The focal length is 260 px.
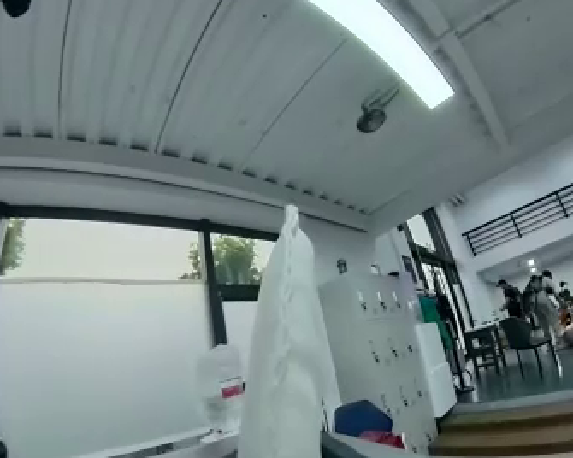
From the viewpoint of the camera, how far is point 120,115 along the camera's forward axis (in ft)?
5.295

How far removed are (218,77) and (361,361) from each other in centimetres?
226.9

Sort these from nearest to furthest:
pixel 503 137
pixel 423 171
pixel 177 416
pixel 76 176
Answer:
1. pixel 177 416
2. pixel 76 176
3. pixel 503 137
4. pixel 423 171

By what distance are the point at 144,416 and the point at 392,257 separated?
3.488m

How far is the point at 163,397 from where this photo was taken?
1.446 metres

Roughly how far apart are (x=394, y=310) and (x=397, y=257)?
1642 millimetres

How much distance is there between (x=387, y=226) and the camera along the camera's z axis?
327.9 centimetres

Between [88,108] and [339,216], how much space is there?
2557 millimetres

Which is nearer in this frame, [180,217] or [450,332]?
[180,217]

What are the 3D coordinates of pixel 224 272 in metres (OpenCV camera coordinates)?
(-0.548, 0.372, 2.238)

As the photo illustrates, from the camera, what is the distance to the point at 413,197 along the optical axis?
302.1 cm

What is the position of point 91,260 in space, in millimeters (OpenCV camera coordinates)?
(-1456, 159, 1687)

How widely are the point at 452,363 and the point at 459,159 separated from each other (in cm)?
258.4

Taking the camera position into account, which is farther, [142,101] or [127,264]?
[127,264]

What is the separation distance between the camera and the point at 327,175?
2640 mm

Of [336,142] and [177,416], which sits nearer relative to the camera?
[177,416]

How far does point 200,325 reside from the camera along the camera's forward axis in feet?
6.171

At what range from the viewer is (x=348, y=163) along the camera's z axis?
2527 mm

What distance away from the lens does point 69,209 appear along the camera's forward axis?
1751 millimetres

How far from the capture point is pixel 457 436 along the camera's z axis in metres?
1.567

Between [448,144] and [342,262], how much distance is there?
163.9 cm

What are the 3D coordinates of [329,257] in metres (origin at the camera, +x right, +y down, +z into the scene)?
(0.456, 0.292, 2.730)

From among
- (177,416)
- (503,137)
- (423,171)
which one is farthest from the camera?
(423,171)
